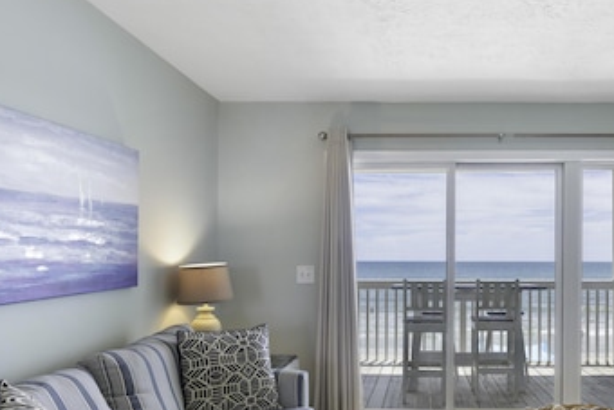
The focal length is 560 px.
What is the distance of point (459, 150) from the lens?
4.25 metres

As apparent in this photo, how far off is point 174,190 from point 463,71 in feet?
6.54

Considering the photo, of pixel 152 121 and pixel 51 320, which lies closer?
pixel 51 320

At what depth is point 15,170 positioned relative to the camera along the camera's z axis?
93.4 inches

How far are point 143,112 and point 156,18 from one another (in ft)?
1.83

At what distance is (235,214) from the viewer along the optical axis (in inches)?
179

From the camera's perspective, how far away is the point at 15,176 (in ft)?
7.78

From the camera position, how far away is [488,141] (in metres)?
4.23

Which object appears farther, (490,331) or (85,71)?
(490,331)

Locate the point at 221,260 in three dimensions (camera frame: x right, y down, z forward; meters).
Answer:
(-0.64, 0.45, 4.56)

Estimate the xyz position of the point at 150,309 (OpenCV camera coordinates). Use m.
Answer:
(-0.89, 0.63, 3.48)

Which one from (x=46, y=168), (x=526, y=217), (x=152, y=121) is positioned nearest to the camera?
(x=46, y=168)

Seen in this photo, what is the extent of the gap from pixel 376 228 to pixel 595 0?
233 centimetres

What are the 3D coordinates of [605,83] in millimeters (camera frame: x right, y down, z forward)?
(2037, -833, 3653)

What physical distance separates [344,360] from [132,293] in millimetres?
1610

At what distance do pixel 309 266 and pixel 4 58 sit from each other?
2485 mm

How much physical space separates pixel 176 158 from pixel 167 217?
0.40 metres

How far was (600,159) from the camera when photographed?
4094 millimetres

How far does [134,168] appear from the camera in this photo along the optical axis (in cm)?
326

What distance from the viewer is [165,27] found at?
3247mm

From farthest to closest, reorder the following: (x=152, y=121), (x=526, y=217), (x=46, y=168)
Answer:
(x=526, y=217) > (x=152, y=121) > (x=46, y=168)

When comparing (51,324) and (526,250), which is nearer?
(51,324)

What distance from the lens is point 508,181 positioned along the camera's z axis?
4.30m
